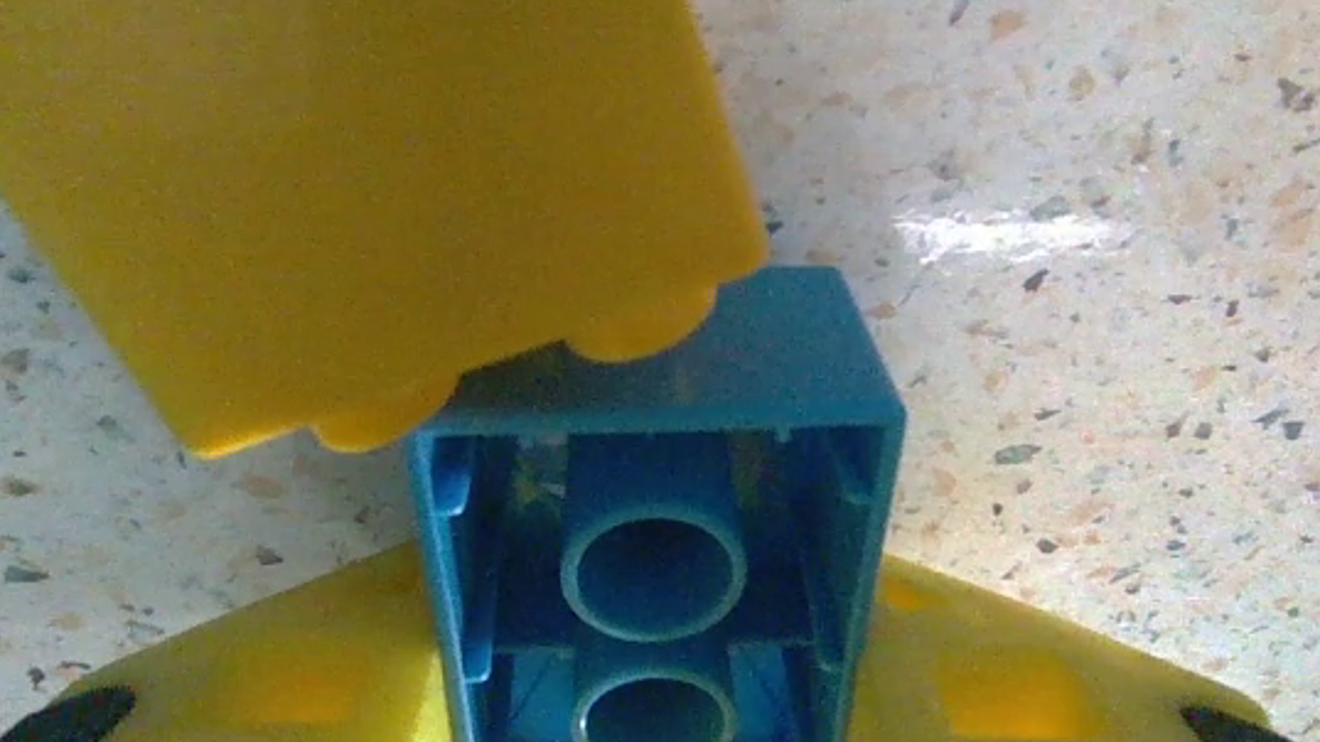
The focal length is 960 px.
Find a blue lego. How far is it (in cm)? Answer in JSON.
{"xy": [615, 642], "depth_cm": 7.5}
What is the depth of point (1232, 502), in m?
0.101
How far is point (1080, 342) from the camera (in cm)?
9.0
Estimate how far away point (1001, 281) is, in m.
0.086
